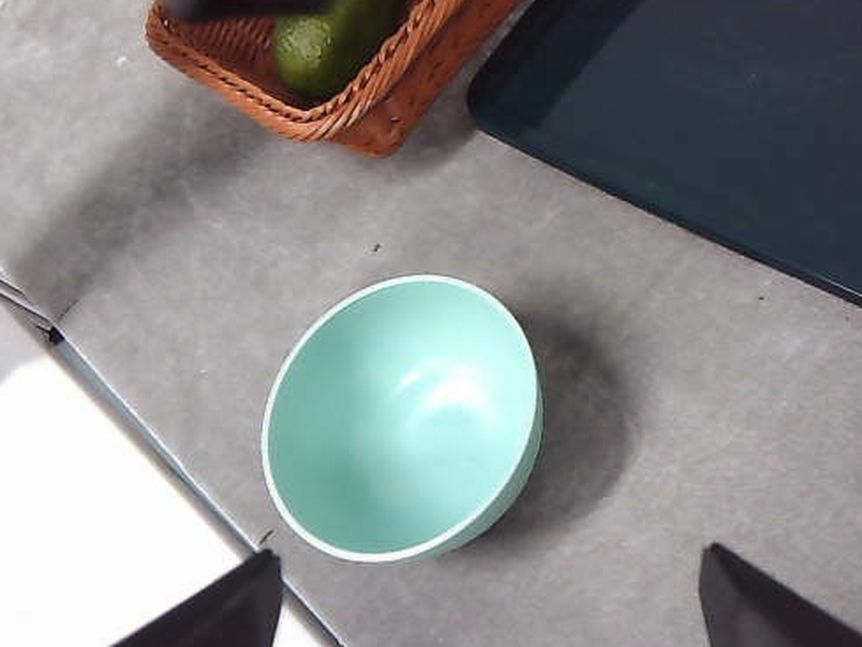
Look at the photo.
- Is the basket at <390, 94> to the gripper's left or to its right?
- Left
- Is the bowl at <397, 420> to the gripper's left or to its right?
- Left
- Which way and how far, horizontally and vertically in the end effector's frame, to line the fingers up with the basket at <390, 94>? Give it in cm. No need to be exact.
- Left by 5 cm, up by 6 cm
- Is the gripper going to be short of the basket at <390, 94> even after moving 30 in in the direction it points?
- No
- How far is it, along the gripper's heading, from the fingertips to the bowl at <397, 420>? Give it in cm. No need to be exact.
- 24 cm
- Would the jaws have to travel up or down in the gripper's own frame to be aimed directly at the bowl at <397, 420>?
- Down
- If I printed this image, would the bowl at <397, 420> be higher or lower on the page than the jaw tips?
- Higher
